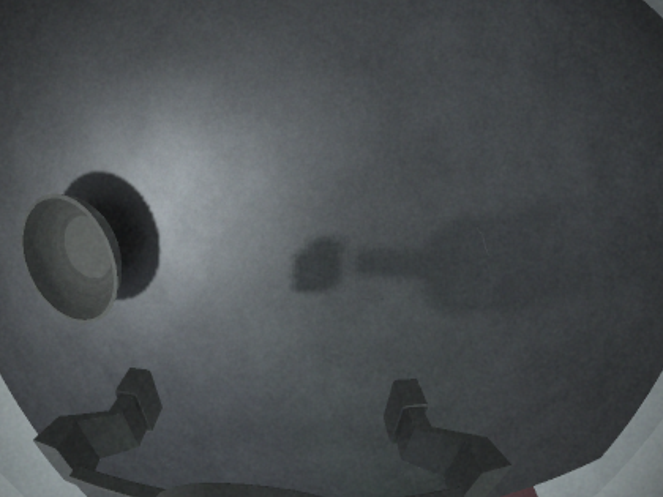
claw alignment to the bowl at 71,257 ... 6.5 inches left / 1.1 inches up
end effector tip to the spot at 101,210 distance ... 6.9 inches
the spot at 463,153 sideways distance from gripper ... 4.5 inches right
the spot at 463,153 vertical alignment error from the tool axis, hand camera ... 3.8 inches up
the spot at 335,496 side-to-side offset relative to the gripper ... 2.1 inches right
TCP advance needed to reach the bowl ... 3.9 inches
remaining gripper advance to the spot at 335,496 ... 3.9 inches
